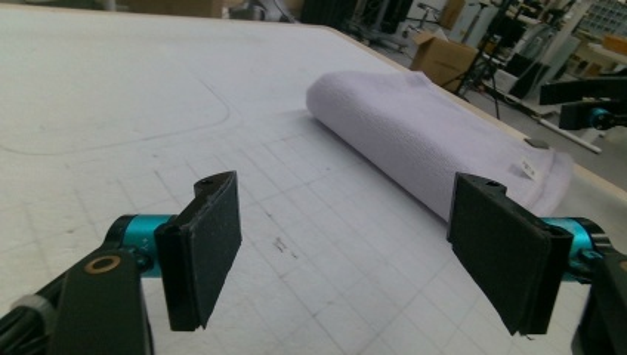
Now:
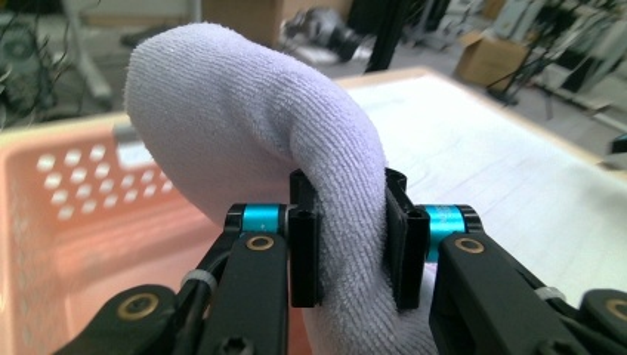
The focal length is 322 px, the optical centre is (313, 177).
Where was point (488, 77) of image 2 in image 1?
[441, 77]
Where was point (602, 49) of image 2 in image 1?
[547, 56]
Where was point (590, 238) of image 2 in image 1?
hidden
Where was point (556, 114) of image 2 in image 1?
[505, 116]
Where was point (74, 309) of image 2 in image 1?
out of view
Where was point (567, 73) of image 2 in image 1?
[515, 79]
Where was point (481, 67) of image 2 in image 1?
[433, 66]
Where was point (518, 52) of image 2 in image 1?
[468, 54]
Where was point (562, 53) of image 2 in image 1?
[510, 59]
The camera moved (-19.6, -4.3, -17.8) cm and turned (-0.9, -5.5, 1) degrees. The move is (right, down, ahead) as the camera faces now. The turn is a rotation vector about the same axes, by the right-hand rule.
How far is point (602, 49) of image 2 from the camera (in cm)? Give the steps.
In image 1: (547, 56)
Lens distortion: small
With the camera's turn undone = (547, 56) rotated by (0.9, 5.5, -1) degrees = (597, 35)
Disparity in y = 35 - 49 = -14 px
Pixels from centre = 35 - 177 = -142 px
Depth = (focal length * move down - pixels from centre * move ahead) / disparity = (322 * (-4.3) - (-142) * (-17.8)) / (-14) = (-1384.6 - 2527.6) / (-14) = -3912.2 / (-14) = 279.4 cm
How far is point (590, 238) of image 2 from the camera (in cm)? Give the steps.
In image 1: hidden, so can't triangulate
Depth by eye ~ 39.9 cm
